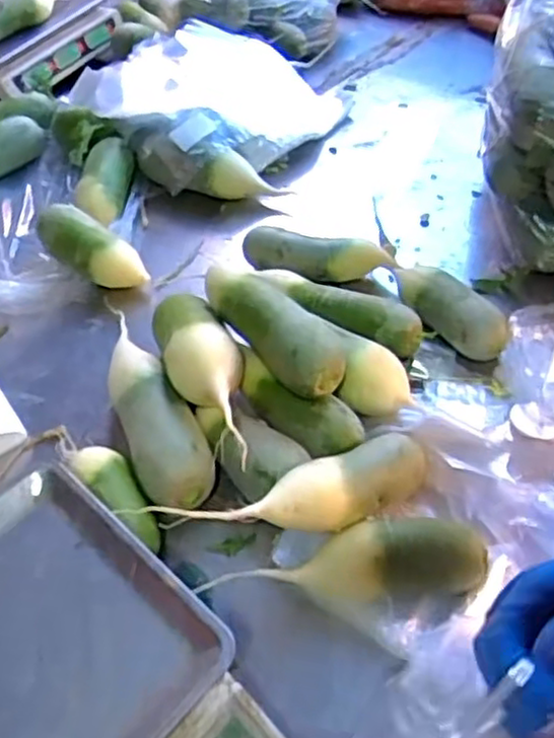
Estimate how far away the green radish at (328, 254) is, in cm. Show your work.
Opposite edges: (241, 244), (393, 266)
Real size ≈ 19.1 cm
Apparent size = √((393 - 241)² + (266 - 244)²) = 154 px
Focal length ≈ 710 px
Depth = focal length × real size / apparent size = 710 × 19.1 / 154 = 88.1 cm
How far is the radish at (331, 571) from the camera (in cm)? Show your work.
Opposite edges: (193, 590), (488, 564)
Real size ≈ 24.4 cm
Apparent size = √((488 - 193)² + (590 - 564)²) = 296 px
Depth = focal length × real size / apparent size = 710 × 24.4 / 296 = 58.5 cm
